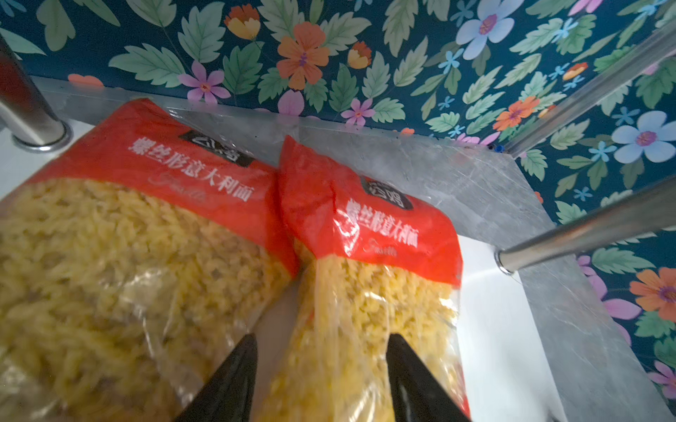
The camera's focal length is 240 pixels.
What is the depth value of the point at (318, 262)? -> I'd say 13.6 cm.
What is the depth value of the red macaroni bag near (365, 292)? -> I'd say 15.0 cm.
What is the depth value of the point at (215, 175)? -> I'd say 15.0 cm.
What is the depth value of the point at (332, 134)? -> I'd say 38.5 cm.
